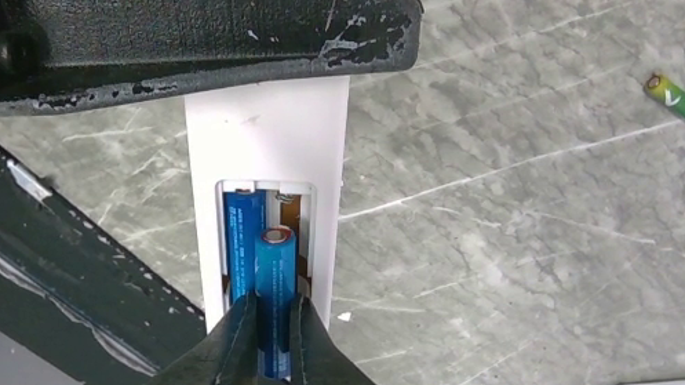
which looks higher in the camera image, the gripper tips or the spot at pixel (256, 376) The gripper tips.
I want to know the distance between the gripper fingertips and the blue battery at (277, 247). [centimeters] 2.5cm.
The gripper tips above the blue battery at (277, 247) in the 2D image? No.
